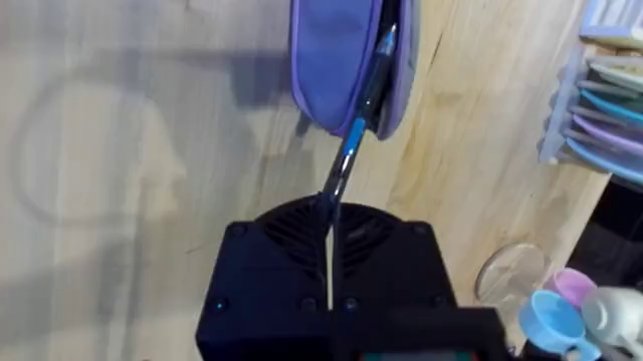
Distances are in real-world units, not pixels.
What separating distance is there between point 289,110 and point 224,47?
0.234ft

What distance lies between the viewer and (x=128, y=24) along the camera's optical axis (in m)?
0.26

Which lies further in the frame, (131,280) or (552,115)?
(552,115)

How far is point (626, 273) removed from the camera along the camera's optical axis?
2208 millimetres

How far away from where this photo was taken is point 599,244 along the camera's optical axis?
2.02 metres

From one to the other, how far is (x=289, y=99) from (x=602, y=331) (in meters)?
0.36

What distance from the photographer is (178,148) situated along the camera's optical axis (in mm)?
296

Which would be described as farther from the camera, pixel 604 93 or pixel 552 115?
pixel 552 115

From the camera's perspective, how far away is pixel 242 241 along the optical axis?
139 mm

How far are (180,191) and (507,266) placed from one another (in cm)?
39.7

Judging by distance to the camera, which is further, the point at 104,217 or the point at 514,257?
the point at 514,257

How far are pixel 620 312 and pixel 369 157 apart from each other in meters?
0.27

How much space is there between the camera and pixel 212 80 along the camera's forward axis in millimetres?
286

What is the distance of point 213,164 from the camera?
310 millimetres

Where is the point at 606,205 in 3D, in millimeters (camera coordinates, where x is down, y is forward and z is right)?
(106, 1289, 984)

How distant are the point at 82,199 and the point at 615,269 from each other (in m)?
2.72

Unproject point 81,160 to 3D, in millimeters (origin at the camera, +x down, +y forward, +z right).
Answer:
(-11, 277, -184)

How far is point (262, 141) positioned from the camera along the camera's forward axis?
1.036ft

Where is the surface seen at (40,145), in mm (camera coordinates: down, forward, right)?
(-21, 265, -206)

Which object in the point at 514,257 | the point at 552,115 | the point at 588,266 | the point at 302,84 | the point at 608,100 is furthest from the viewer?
the point at 588,266

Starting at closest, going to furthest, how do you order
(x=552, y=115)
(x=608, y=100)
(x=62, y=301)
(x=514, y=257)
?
(x=62, y=301)
(x=608, y=100)
(x=552, y=115)
(x=514, y=257)

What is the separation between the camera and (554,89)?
0.40 meters

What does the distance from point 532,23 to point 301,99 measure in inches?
9.82
